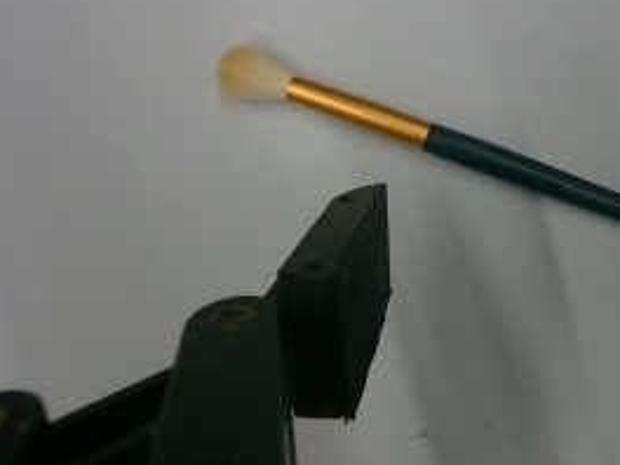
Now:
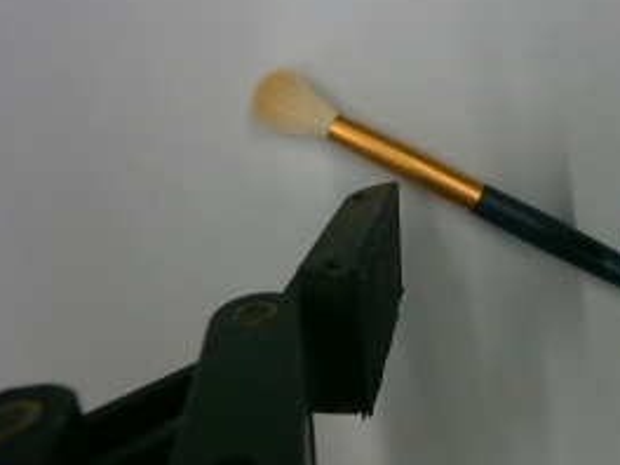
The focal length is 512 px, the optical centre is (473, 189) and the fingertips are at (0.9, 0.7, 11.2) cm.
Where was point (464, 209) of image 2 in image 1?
[417, 147]
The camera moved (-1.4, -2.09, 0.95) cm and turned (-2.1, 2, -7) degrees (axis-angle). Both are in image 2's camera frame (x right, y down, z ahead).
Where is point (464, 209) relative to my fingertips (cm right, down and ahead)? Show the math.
In image 1: (417, 147)
Lens distortion: small
Corrected for the turn = (417, 147) rotated by (2.1, -2, 7) degrees = (405, 120)
Disparity in y = 120 − 209 = -89 px
Pixels from centre = 120 − 189 = -69 px
Depth = (focal length × move down − pixels from centre × move ahead) / disparity = (512 × (-2.09) − (-69) × 0.95) / (-89) = (-1070.08 − (-65.55)) / (-89) = -1004.53 / (-89) = 11.3 cm
Right of the camera = (x − centre x) × depth / focal length = (464 − 473) × 11.3 / 512 = -0.2 cm
Down from the camera = (y − centre y) × depth / focal length = (209 − 189) × 11.3 / 512 = 0.4 cm
From the fingertips = (right, down, depth) − fingertips = (-0.2, 0.4, 11.3) − (0.9, 0.7, 11.2) = (-1.1, -0.3, 0.1) cm
Between the fingers? yes
